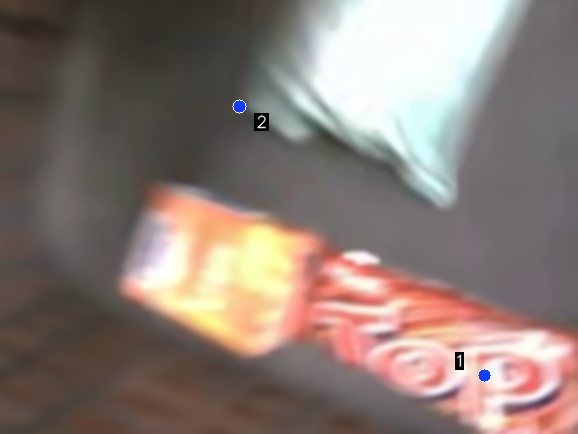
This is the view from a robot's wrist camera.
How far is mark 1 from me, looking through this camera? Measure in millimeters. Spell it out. Two hundred eighty-eight millimetres
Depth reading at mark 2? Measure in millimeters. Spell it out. Three hundred thirty-one millimetres
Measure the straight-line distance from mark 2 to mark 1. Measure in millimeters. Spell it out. One hundred fifty-four millimetres
